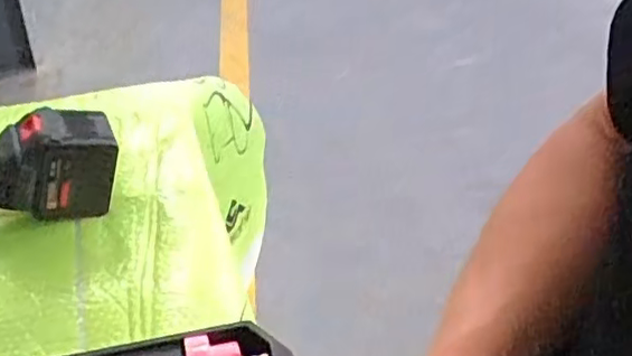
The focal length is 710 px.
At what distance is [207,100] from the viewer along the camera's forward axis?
1.157 metres

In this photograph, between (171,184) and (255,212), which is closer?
(171,184)

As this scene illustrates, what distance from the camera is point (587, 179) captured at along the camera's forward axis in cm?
45.9

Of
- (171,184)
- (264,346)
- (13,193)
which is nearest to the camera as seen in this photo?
(264,346)

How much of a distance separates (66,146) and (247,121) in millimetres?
642

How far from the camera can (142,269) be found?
748 mm

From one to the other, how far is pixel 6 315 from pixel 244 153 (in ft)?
2.077

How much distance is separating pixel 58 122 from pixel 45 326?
0.723 ft

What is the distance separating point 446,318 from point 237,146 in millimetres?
887

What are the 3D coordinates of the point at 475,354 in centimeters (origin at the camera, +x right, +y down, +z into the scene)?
(8.2, 9.1, 37.2)

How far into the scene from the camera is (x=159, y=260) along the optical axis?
30.13 inches

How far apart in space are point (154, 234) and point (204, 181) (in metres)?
0.139

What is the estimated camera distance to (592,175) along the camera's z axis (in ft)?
1.507

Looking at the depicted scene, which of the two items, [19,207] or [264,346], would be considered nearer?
[264,346]

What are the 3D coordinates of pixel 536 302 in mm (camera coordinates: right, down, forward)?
(123, 70, 409)

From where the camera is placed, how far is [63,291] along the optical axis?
0.721 m

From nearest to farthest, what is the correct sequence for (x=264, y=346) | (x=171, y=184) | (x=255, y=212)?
(x=264, y=346) < (x=171, y=184) < (x=255, y=212)

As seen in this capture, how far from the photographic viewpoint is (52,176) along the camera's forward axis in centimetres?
75.3

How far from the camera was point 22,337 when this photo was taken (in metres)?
0.676

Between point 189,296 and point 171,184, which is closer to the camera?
point 189,296

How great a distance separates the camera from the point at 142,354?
1.988 feet

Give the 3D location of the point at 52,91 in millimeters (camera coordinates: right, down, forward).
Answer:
(-940, -308, 2447)

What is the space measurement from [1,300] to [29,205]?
0.122m
